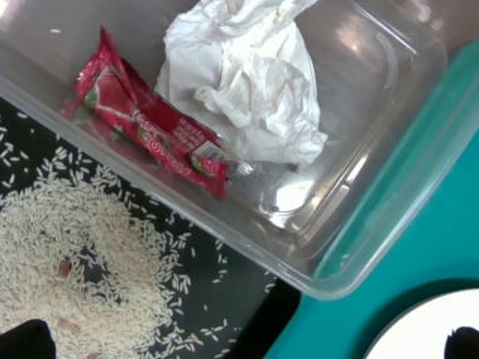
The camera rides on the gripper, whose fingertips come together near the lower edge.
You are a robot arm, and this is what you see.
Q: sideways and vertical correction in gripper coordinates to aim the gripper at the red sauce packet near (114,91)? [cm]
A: You'd move 8.4 cm left and 2.0 cm up.
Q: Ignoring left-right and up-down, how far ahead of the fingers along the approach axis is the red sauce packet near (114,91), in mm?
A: Roughly 183 mm ahead of the tips.
